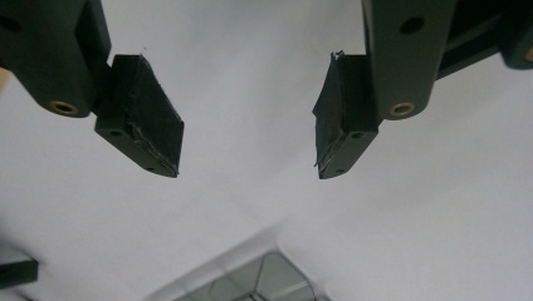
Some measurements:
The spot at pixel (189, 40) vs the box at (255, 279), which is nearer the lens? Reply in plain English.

It looks like the spot at pixel (189, 40) is nearer.

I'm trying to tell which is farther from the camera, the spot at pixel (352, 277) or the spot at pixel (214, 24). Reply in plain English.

the spot at pixel (352, 277)

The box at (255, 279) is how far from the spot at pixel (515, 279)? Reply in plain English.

It comes to 19.0 cm.

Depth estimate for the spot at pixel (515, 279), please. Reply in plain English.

It's about 18.7 cm away.

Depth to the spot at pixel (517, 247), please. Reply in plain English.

About 17.5 cm from the camera.

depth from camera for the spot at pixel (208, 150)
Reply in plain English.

I'd say 19.1 cm.

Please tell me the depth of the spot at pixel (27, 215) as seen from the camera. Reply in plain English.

Roughly 27.2 cm.

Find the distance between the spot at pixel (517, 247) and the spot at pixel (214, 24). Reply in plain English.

About 23.4 cm.

